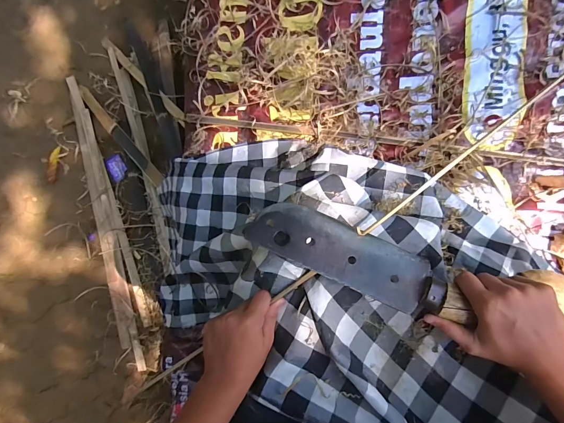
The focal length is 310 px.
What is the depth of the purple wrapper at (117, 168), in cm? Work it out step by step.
Edges: (110, 157), (122, 180)
Real size ≈ 8.9 cm
Size in the image = √((122 - 110)² + (180 - 157)²) = 26 px
Distance = focal length × real size / size in the image = 310 × 8.9 / 26 = 106.1 cm
